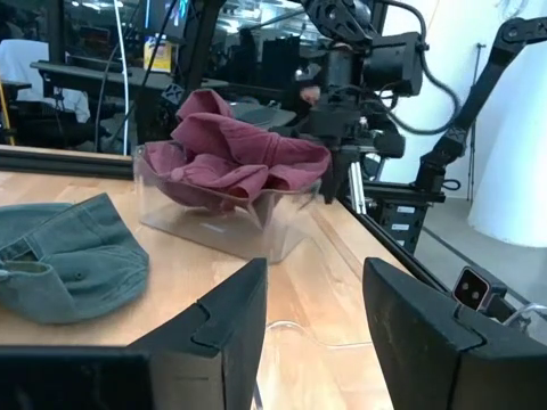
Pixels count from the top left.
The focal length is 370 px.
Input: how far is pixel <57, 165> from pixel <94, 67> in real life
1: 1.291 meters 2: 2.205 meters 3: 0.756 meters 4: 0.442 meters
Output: 3
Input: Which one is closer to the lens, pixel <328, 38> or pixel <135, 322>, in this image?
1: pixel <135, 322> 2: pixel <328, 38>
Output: 1
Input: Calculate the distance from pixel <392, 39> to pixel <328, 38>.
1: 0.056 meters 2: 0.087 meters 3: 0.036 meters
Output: 2
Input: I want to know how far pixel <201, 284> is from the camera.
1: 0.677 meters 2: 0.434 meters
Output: 2
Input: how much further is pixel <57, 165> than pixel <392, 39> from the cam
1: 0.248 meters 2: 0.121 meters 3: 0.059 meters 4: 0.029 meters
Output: 1
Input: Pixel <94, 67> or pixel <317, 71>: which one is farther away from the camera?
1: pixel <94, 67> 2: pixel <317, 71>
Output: 1
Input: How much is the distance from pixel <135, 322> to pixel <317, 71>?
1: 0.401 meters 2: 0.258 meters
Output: 1
